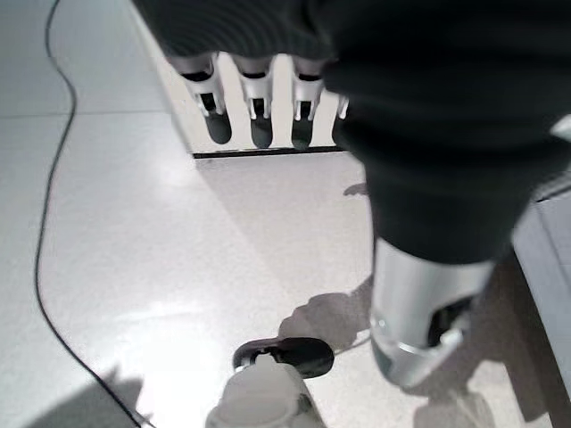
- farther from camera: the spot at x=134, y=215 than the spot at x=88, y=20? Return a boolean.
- False
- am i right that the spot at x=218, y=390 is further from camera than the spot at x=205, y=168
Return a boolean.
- False
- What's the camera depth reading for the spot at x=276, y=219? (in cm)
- 60.0 centimeters.
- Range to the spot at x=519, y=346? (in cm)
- 50.0 centimeters.
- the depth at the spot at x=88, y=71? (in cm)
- 72.3 centimeters.
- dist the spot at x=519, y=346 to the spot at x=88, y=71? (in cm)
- 114.6 centimeters.
